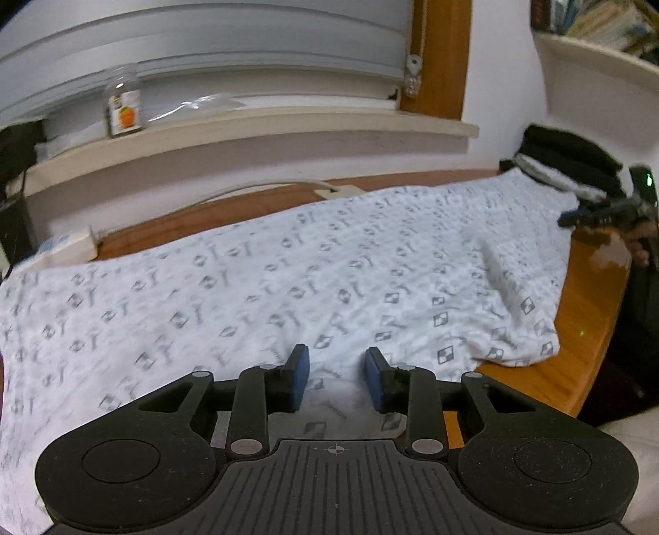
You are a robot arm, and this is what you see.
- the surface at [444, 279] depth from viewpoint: 23 cm
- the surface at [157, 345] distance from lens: 16 cm
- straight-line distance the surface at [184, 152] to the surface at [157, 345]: 26 cm
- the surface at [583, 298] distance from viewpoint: 26 cm
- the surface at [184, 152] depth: 31 cm
